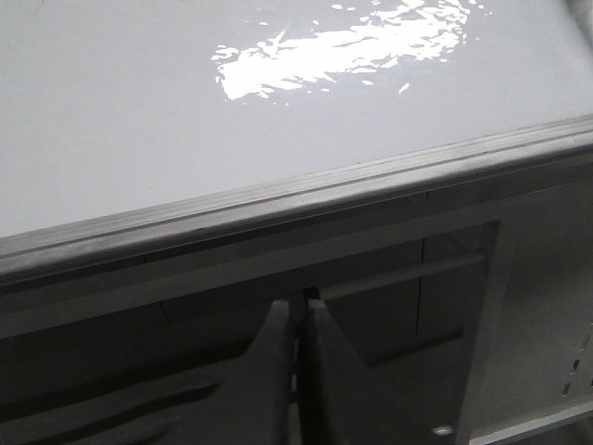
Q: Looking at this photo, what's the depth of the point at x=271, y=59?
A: Approximately 25.8 cm.
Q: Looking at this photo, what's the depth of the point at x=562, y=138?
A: Approximately 26.1 cm.
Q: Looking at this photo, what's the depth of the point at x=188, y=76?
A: Approximately 25.1 cm.
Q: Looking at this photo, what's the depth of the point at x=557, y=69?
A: Approximately 27.5 cm.
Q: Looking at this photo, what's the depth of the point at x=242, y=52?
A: Approximately 25.7 cm.
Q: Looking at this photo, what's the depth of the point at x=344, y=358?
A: Approximately 8.5 cm.
